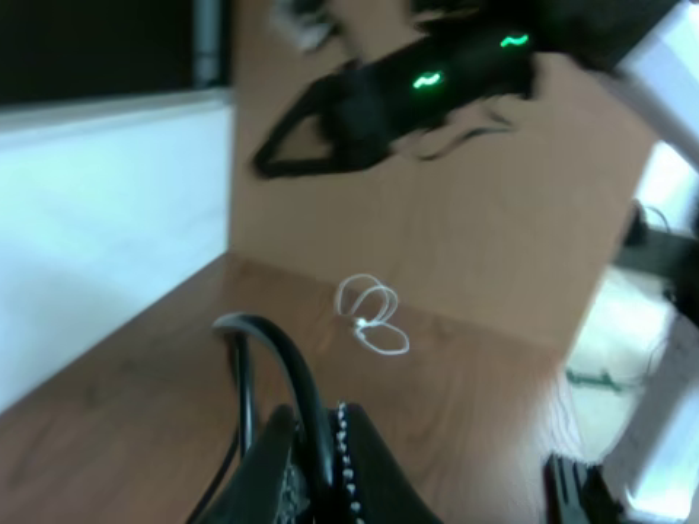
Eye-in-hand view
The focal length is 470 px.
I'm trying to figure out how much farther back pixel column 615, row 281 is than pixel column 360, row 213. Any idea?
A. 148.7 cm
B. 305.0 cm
B

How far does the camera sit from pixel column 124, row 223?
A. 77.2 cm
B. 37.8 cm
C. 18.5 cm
A

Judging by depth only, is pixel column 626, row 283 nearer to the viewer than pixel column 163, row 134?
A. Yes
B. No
B

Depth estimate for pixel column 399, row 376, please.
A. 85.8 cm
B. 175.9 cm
A

